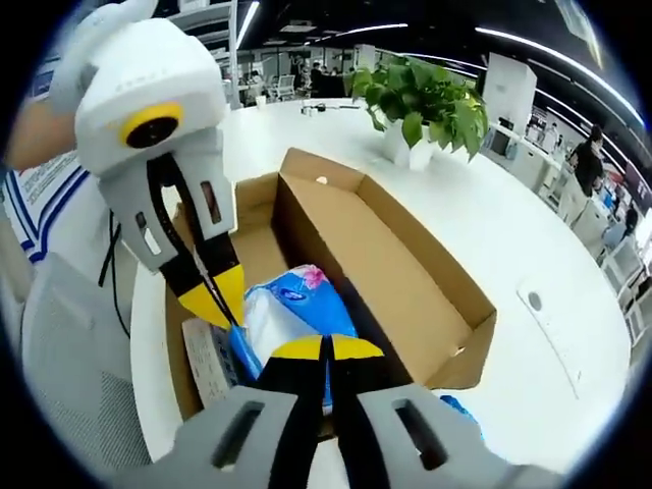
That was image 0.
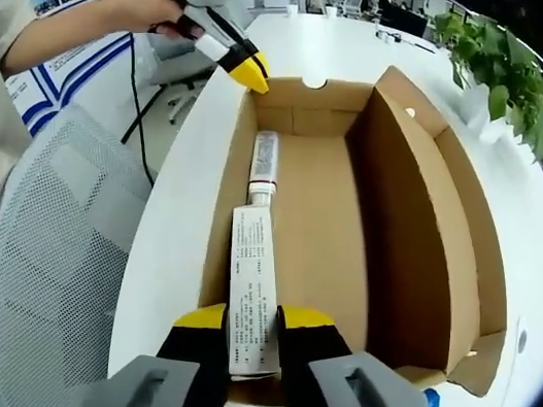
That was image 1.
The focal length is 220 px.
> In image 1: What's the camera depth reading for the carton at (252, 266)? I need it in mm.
126 mm
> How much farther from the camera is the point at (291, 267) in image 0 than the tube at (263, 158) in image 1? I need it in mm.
44 mm
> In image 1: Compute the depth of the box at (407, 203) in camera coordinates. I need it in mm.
160 mm
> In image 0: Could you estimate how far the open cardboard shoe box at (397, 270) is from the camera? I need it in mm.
219 mm
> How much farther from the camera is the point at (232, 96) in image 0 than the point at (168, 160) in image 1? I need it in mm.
1224 mm
